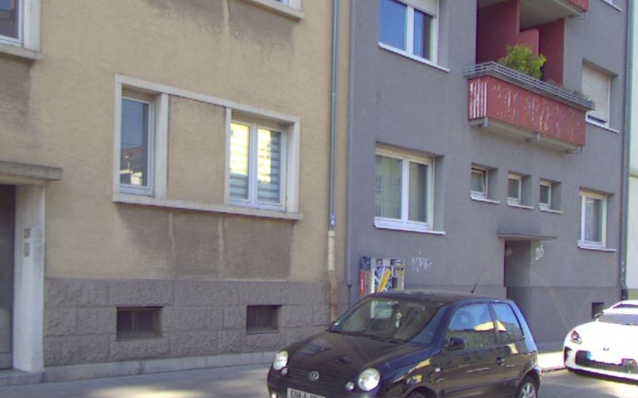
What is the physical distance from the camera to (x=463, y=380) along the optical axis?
309 inches

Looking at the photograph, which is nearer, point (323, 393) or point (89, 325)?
point (323, 393)

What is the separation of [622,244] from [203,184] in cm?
1489

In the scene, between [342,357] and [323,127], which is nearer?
[342,357]

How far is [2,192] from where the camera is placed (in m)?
8.95

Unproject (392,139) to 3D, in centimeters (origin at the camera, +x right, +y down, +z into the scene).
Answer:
(127, -102, 1442)

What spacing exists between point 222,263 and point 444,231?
229 inches

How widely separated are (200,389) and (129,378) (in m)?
1.04

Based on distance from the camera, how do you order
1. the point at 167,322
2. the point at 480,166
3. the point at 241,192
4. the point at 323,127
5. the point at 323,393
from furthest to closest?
the point at 480,166 → the point at 323,127 → the point at 241,192 → the point at 167,322 → the point at 323,393

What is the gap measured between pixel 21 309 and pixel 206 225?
3.05 m

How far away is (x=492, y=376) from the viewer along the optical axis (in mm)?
8322

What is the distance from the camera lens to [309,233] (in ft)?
41.6

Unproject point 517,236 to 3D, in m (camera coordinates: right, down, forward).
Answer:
(4.56, 0.89, 18.64)

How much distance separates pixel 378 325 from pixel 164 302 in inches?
132

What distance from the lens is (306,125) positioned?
12.7 metres

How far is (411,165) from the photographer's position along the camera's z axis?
15.5 meters

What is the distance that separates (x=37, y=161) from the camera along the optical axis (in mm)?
8575

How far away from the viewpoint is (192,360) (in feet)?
34.6

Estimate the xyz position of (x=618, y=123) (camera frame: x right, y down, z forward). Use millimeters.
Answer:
(7841, -1856, 22021)

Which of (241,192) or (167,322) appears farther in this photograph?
(241,192)

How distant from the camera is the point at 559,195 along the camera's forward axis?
19.6m

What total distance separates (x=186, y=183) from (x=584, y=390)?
6.50 meters

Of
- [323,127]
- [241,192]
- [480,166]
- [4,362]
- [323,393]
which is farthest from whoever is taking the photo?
[480,166]
